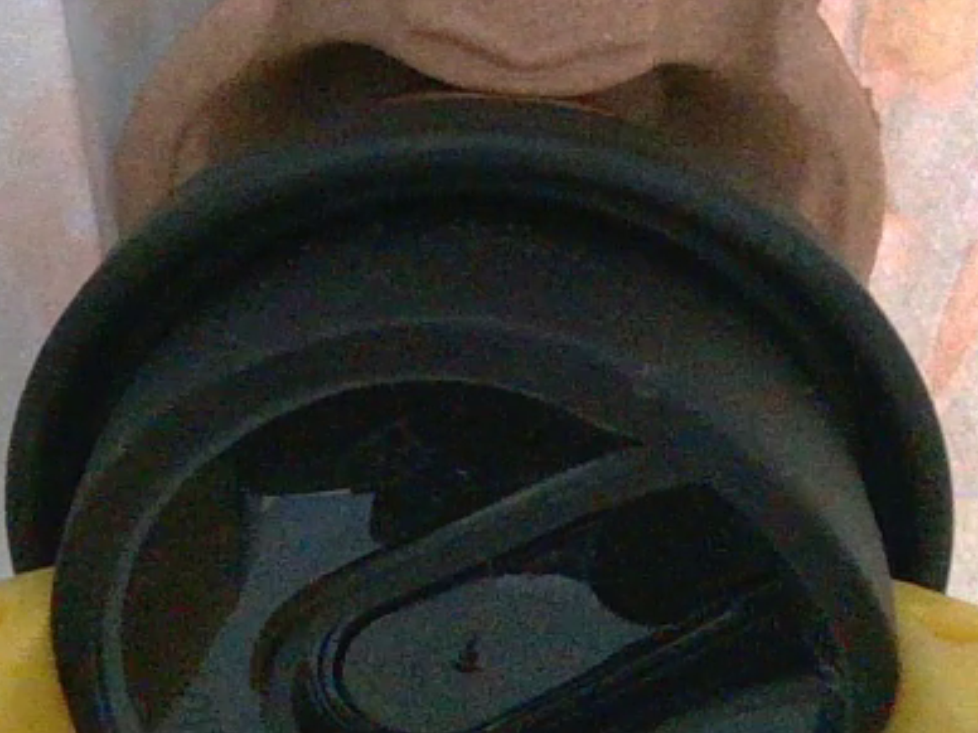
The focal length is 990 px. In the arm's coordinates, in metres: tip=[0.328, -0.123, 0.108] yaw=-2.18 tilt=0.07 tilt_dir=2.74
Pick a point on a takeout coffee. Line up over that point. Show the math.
Takeout coffee: at (477, 522)
Going straight down, the gripper lands at: (464, 628)
Offset right in the picture ≈ 0.001 m
Offset up in the picture ≈ 0.024 m
Picture right, in the arm's axes = (cos(yaw), sin(yaw)) = (cos(-2.18), sin(-2.18)) = (-0.572, -0.820)
Picture up, in the arm's axes = (-sin(yaw), cos(yaw)) = (0.820, -0.572)
Move = offset right × picture right + offset up × picture up = 0.001 × (-0.572, -0.820) + 0.024 × (0.820, -0.572) = (0.019, -0.015) m
Goal = tip + move = (0.328, -0.123) + (0.019, -0.015) = (0.347, -0.138) m
Distance to move = √(0.019² + (-0.015)²) = 0.024 m
Lined up already (within 0.02 m)? 0.024 ≥ 0.02, so no
